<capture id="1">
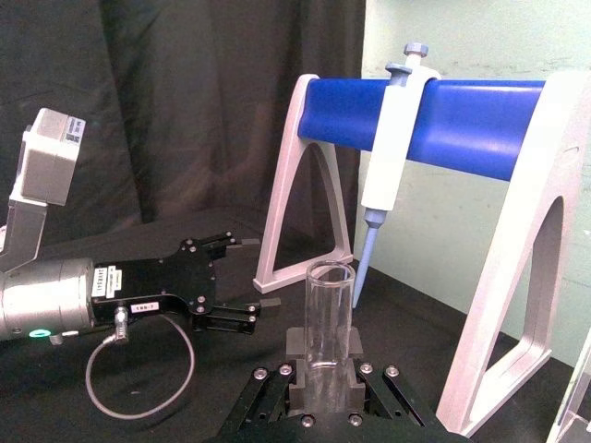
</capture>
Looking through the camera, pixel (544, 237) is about twenty-nine centimetres away.
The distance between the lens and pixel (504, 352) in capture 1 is forty centimetres.
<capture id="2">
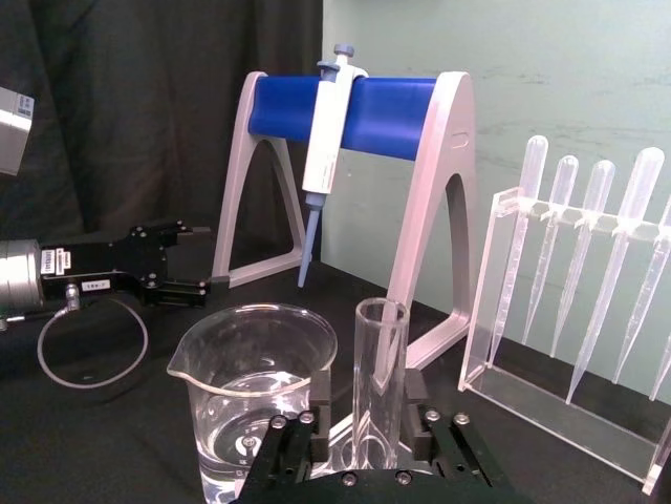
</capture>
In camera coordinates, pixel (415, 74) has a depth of seventy-seven centimetres.
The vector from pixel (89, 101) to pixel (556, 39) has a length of seventy-five centimetres.
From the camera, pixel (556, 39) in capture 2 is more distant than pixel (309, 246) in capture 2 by eighteen centimetres.
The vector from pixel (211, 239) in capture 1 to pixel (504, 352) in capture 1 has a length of thirty-four centimetres.
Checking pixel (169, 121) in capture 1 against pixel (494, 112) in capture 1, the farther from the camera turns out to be pixel (169, 121) in capture 1.
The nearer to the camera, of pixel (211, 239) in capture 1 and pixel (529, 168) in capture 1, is pixel (529, 168) in capture 1.
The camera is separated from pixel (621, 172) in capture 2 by sixty centimetres.
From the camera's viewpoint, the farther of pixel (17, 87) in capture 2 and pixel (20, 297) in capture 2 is pixel (17, 87) in capture 2.
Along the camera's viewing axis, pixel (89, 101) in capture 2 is sixty-nine centimetres out.
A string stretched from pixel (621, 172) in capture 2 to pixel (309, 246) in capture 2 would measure forty-nine centimetres.
